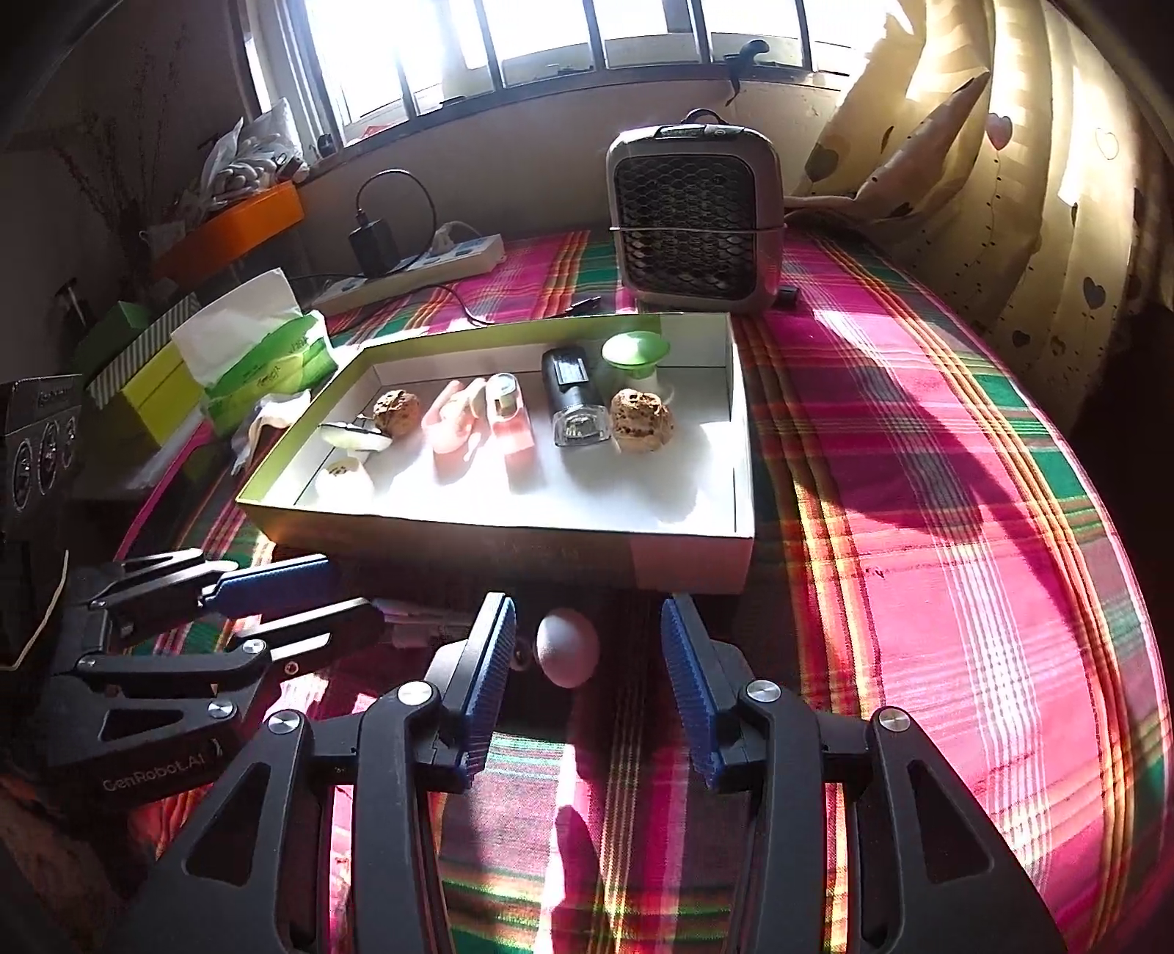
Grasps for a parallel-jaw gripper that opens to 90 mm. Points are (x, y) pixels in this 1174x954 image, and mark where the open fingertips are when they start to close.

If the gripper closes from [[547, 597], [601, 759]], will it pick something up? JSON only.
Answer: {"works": false, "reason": "blocked"}

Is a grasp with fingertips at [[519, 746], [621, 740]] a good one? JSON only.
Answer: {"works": false, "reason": "misses"}

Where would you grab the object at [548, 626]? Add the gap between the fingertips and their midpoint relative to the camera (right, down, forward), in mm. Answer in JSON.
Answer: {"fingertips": [[519, 659], [633, 656]], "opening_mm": 38, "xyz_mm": [-3, 54, 141]}

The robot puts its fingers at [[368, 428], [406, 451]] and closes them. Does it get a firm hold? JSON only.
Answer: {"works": true}

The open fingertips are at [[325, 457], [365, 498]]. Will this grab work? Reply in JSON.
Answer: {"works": false, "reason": "slips"}

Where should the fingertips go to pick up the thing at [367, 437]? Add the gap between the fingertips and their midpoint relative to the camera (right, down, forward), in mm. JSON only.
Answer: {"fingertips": [[365, 424], [413, 455]], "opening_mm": 62, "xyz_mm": [-112, -31, 240]}

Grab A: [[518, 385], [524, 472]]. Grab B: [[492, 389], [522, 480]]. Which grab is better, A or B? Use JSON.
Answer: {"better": "A", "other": "blocked"}

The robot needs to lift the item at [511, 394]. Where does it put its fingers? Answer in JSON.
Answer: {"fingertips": [[484, 437], [542, 416]]}

